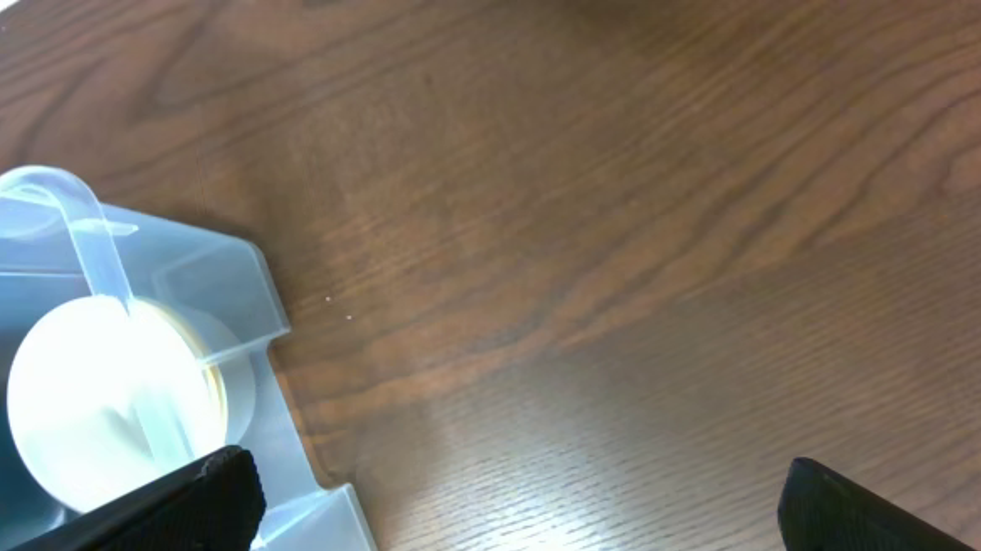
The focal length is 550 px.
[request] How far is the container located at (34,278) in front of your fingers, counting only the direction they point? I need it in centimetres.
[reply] 25.9
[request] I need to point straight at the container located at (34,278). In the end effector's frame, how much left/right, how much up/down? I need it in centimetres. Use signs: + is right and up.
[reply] [-32.0, -6.5]
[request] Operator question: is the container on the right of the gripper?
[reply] No
